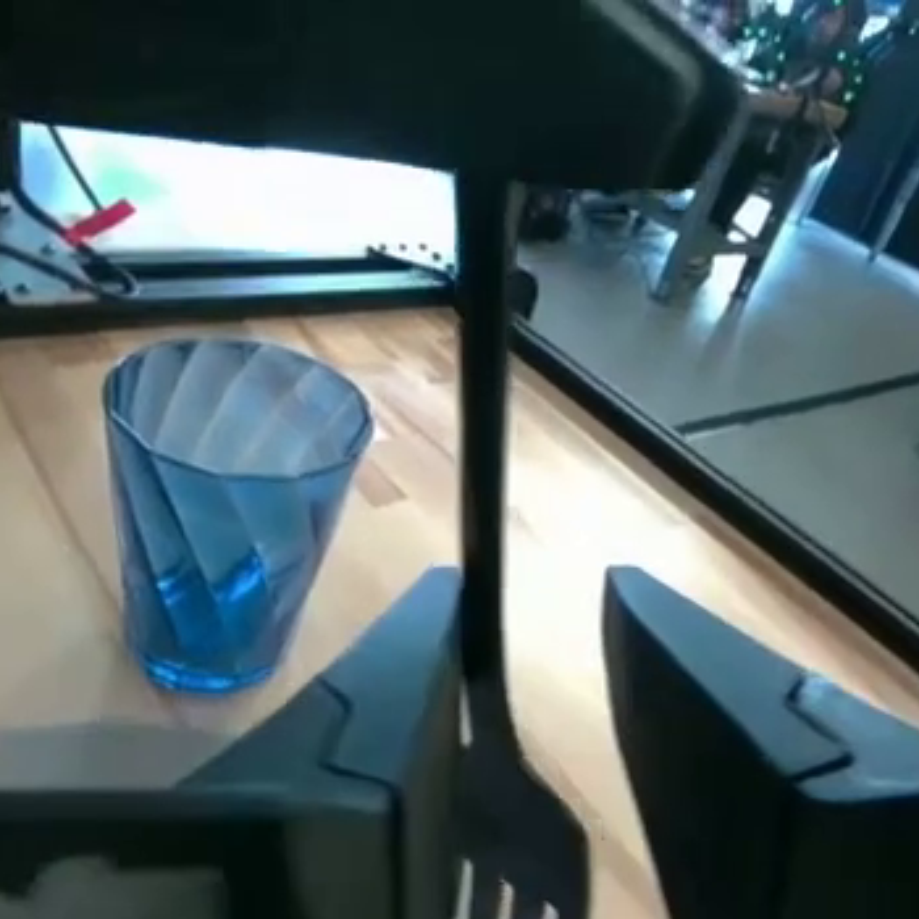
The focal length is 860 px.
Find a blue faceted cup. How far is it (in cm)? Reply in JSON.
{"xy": [240, 424], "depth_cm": 32.3}
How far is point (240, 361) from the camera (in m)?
0.320
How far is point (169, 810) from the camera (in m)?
0.035
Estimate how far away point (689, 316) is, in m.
3.302
